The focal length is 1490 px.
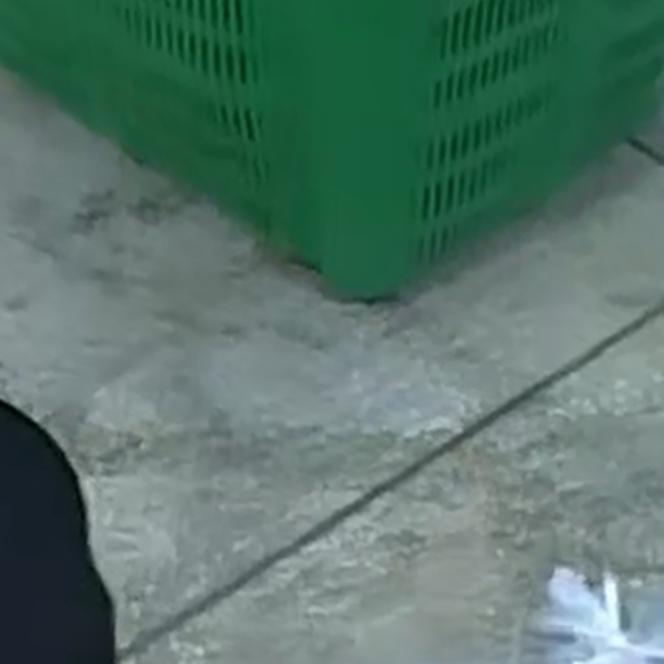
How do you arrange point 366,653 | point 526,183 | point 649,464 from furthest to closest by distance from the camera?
point 526,183 → point 649,464 → point 366,653

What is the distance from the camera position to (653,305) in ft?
3.731

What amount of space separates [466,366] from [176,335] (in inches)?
8.48

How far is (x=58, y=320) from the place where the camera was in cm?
114.7

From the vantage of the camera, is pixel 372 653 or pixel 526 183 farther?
pixel 526 183

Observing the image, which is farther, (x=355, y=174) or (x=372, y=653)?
(x=355, y=174)

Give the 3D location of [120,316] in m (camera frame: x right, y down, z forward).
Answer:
(-0.159, -0.012, 1.130)

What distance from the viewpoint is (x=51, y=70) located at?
128.4 centimetres

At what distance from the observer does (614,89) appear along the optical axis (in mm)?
1190

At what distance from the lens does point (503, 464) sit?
3.343ft

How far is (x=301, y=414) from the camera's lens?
1.048 m

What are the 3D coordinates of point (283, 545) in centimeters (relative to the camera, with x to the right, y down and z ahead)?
(-3.0, 13.3, 96.2)

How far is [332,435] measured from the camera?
1.030 m

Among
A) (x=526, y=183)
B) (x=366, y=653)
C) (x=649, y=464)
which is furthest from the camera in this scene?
(x=526, y=183)

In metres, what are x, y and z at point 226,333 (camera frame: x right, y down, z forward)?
(-0.079, 0.001, 1.118)

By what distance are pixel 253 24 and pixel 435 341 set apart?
270 mm

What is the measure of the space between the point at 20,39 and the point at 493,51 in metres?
0.474

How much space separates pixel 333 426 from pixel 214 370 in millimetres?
105

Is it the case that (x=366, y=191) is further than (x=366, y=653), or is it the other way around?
(x=366, y=191)

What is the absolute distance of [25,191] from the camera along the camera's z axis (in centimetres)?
127.9

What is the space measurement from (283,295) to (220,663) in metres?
0.330

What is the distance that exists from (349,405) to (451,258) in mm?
158

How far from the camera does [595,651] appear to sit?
55.5 cm
